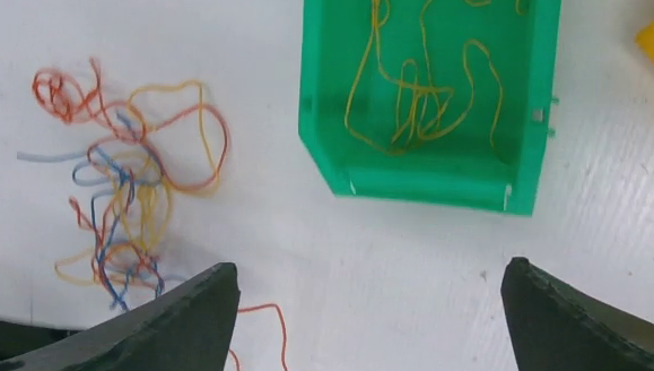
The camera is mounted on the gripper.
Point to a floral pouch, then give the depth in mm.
Not in the image.
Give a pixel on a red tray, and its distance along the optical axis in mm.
Not in this picture.
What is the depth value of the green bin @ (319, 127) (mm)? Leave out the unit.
255
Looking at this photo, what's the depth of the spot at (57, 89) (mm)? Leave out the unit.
412
